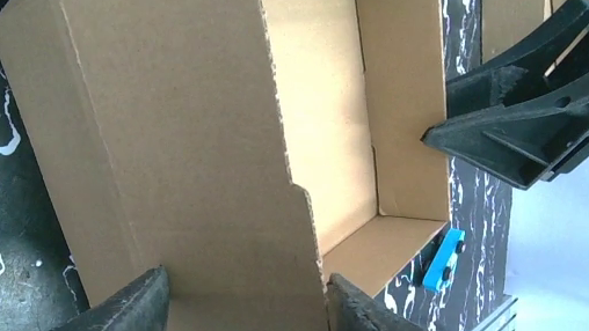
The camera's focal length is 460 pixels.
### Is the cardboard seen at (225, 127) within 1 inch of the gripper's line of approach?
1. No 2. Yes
1. No

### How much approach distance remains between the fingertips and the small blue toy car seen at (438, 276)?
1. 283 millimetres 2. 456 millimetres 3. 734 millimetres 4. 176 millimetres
4. 176 millimetres

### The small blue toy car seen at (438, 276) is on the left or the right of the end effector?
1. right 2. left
1. right

